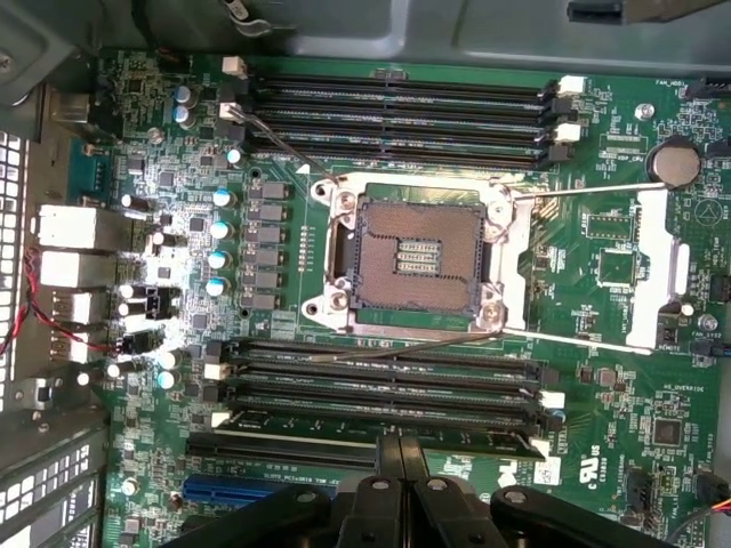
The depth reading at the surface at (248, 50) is 21.2 centimeters.
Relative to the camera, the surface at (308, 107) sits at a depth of 21.1 centimeters.
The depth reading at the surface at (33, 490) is 17.3 centimeters.
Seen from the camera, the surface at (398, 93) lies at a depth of 20.9 centimeters.
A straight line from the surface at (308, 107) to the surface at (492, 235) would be 10.5 centimeters long.
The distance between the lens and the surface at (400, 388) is 21.0 centimeters.
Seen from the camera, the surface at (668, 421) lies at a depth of 20.6 centimeters.
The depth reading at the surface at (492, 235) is 20.7 centimeters.
